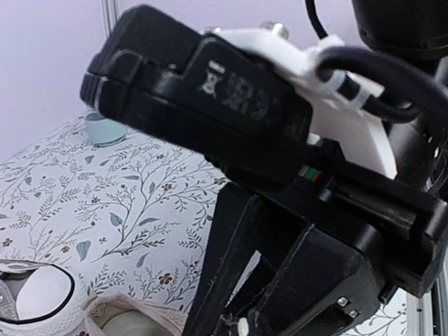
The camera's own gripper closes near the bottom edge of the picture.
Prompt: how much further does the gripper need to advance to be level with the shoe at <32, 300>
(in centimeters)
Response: 8.0 cm ahead.

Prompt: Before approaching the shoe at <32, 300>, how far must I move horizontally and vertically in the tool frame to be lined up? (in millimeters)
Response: It's 184 mm left and 108 mm down in the gripper's frame.

